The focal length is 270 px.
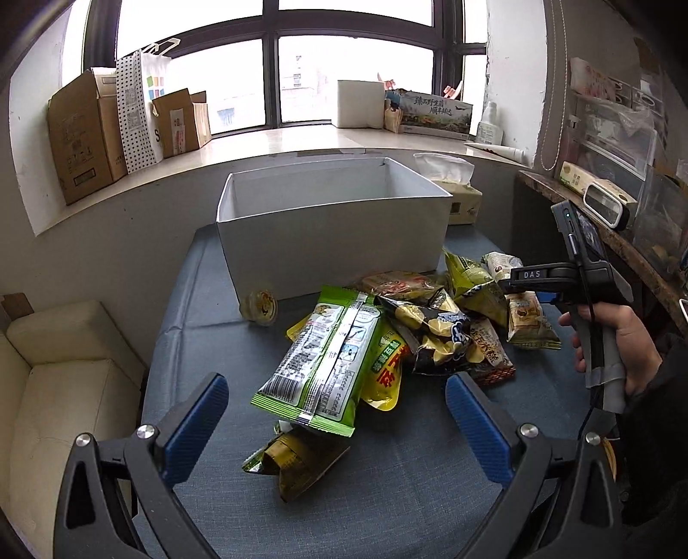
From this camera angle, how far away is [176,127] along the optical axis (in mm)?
560

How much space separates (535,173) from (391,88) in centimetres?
60.7

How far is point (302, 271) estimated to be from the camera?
313mm

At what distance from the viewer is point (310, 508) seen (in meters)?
0.16

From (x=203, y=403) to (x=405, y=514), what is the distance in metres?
0.18

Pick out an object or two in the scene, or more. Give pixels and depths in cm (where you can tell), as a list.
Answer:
- crumpled olive packet (297,456): 16.6 cm
- long green packet (323,366): 20.3 cm
- cream sofa (56,387)
- white open box (331,228): 28.5 cm
- small round snack (262,305): 29.0 cm

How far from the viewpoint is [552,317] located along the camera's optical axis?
30.4cm

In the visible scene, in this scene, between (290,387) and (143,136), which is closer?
(290,387)

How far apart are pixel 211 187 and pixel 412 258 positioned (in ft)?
1.35

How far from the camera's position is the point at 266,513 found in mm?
152

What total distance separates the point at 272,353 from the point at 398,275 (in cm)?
17.1

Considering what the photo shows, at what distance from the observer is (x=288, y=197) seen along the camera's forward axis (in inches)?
17.30

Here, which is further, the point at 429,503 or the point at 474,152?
the point at 474,152

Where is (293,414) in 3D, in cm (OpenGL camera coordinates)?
(-3.4, -8.4, -17.6)

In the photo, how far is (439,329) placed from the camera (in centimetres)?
20.9

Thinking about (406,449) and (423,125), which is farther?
(423,125)

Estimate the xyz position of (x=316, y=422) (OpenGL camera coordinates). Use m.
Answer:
(-0.016, -0.087, -0.170)

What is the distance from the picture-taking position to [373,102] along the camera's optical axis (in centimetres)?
70.1
